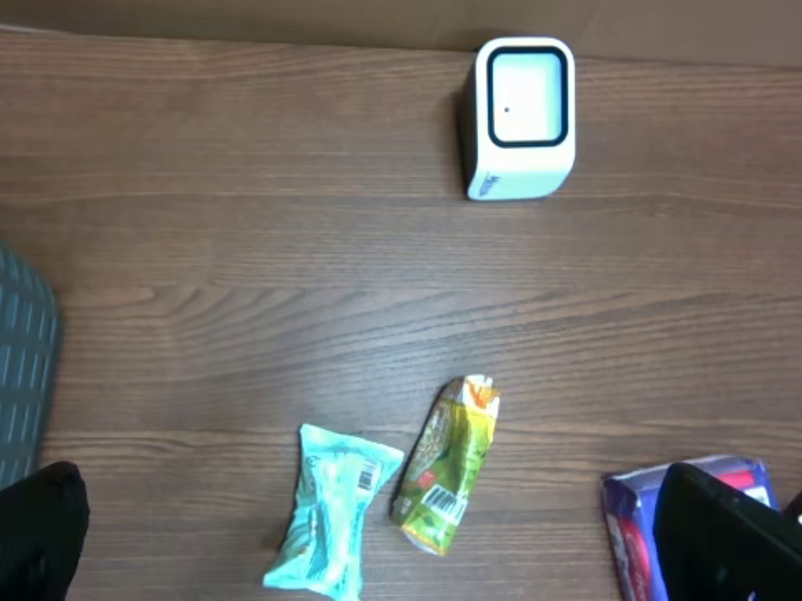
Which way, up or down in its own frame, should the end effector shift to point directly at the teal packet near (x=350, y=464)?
Down
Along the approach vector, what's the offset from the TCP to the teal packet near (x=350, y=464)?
~10.2 inches
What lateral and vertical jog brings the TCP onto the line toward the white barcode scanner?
Right 5.2 inches; up 0.7 inches
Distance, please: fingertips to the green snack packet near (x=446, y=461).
~13.7 inches
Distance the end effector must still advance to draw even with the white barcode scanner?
~16.6 inches
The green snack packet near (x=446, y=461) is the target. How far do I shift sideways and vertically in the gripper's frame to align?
Right 2.6 inches; down 8.9 inches
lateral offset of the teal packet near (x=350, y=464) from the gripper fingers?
Left 0.4 inches
